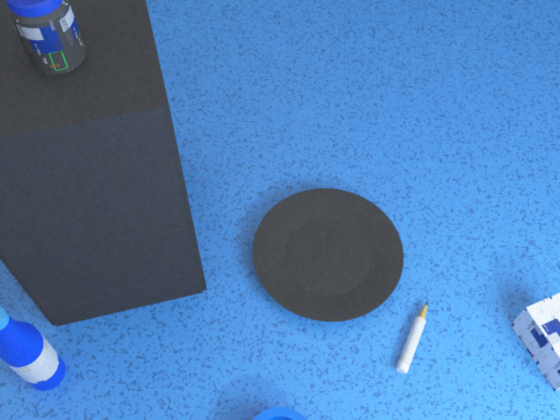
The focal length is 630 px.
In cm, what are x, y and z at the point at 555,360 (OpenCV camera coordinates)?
(42.1, 23.1, 96.6)

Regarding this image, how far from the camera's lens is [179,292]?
1.06m

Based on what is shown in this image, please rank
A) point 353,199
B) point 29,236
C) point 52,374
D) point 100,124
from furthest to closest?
1. point 353,199
2. point 52,374
3. point 29,236
4. point 100,124

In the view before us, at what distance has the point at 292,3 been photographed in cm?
147.8

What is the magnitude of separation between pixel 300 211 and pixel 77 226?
1.481 ft

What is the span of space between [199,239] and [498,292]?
20.94 inches

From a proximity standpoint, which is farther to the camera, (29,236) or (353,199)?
(353,199)

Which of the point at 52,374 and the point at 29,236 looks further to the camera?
the point at 52,374

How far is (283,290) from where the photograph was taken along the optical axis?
1073mm

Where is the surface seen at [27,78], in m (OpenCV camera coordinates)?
(-0.280, -0.146, 0.701)

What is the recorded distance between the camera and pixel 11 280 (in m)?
1.09

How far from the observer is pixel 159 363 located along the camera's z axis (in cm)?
101.7

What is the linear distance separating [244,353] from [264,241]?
0.20 metres

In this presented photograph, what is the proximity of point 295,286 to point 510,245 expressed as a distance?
1.312 feet

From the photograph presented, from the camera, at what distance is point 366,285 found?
1.09 m

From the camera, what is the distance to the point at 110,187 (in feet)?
2.55

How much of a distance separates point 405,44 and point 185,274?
2.470 ft

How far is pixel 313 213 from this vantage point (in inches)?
45.76

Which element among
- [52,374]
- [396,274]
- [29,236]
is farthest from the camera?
[396,274]

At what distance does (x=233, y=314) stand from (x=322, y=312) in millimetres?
149

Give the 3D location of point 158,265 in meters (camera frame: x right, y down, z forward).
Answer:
(-0.186, 0.085, 0.967)

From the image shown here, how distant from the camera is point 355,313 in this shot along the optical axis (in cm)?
104.4
